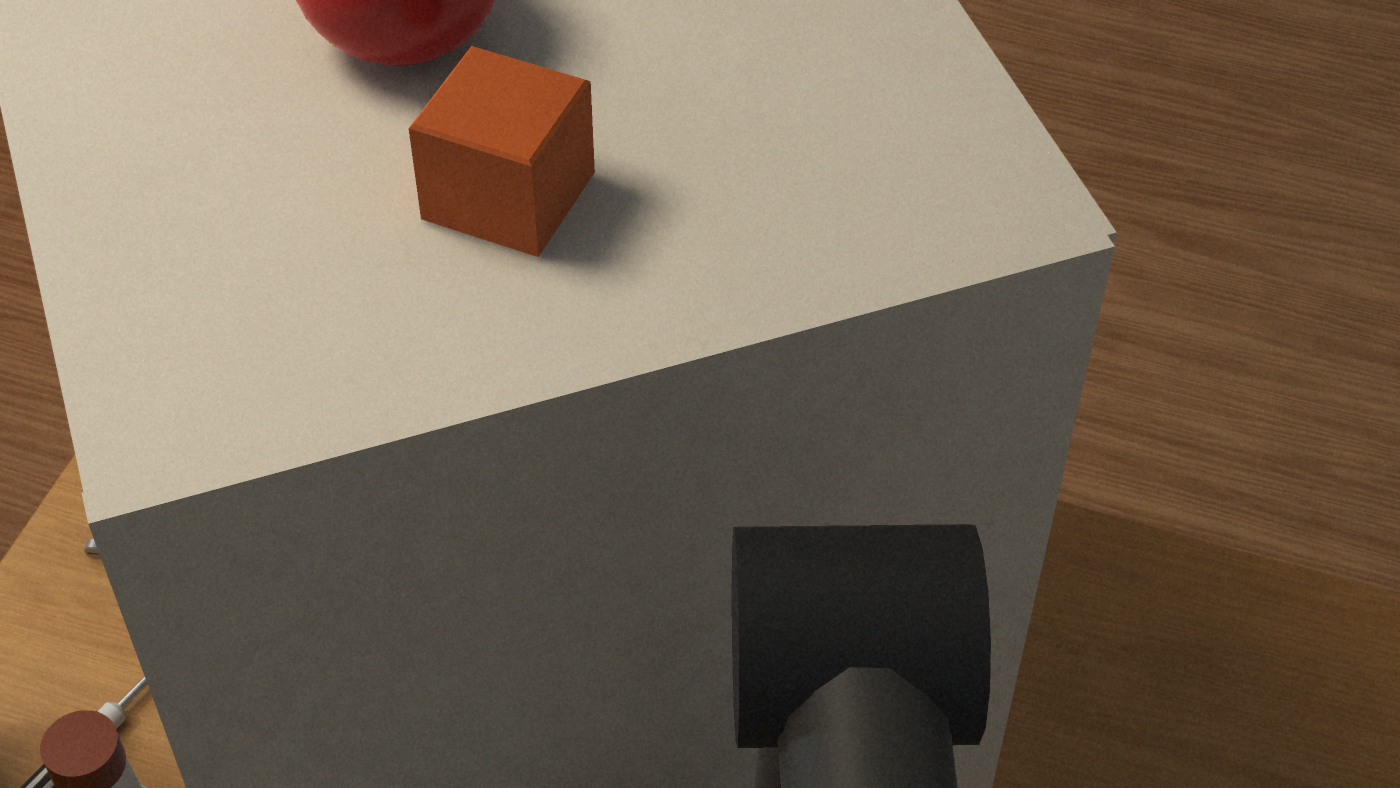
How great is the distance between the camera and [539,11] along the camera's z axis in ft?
2.277

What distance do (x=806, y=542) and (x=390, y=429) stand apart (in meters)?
0.142

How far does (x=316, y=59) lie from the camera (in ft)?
2.224

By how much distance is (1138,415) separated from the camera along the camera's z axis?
6.998 ft

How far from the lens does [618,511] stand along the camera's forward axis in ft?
2.087

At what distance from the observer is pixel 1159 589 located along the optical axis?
1149 millimetres

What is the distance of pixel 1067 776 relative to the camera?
107.3cm

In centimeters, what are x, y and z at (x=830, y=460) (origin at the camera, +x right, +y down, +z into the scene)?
(4.1, 2.1, 65.5)

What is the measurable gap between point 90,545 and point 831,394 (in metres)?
0.648

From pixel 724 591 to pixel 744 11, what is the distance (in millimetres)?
194

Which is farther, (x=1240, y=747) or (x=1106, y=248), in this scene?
(x=1240, y=747)

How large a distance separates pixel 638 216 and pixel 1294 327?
5.608 feet

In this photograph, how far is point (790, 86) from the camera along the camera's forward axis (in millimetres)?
671

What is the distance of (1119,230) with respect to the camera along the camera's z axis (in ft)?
7.558

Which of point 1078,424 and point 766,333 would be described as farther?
point 1078,424

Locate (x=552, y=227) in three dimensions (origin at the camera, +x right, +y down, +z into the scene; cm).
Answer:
(-4.4, -5.0, 62.3)
